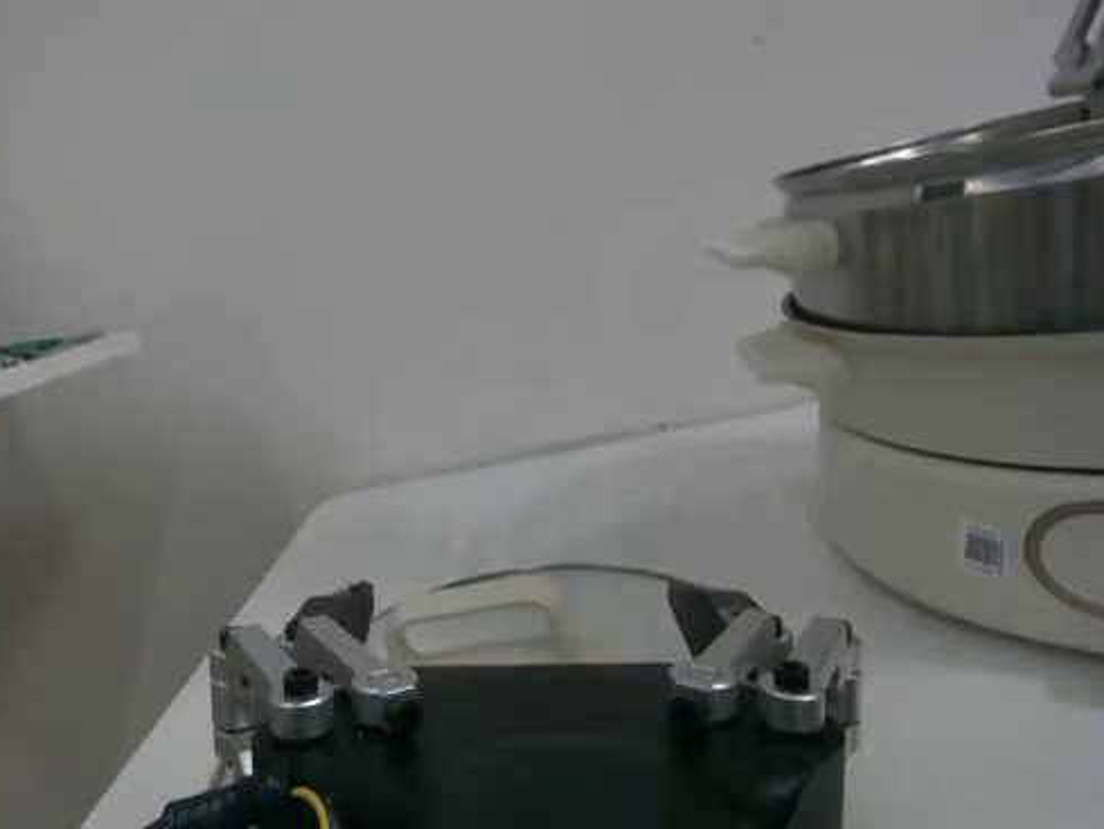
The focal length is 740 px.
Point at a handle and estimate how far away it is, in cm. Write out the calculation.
Position in the image: (789, 246)
Opposite edges: (713, 247), (839, 247)
Apparent size = 839 - 713 = 126 px
True size ≈ 6.5 cm
Distance = focal length · true size / apparent size = 740 · 6.5 / 126 = 38.2 cm
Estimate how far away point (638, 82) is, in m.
0.638
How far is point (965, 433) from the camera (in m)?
0.312
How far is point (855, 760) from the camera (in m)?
0.294
